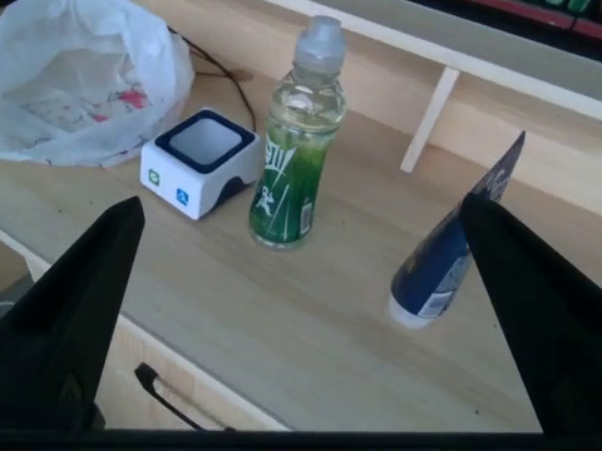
Question: What depth does the camera see the spot at 507,75 at?
Answer: Roughly 18.4 in.

Question: What's the camera depth reading for the spot at 286,194?
Answer: It's about 15.5 in away.

Question: depth of the spot at 600,83
Answer: Close to 18.6 in.

